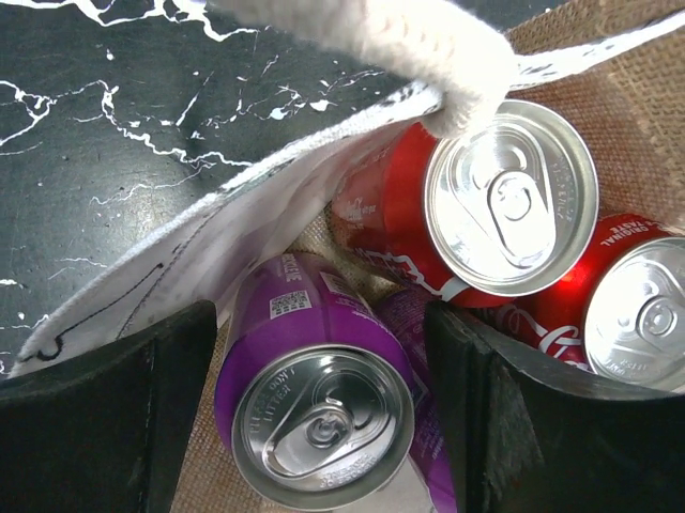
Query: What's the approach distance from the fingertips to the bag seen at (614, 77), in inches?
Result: 0.8 inches
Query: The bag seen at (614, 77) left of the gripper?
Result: no
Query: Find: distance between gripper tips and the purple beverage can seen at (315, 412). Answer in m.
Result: 0.042 meters
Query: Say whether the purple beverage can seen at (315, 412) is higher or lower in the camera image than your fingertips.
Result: lower
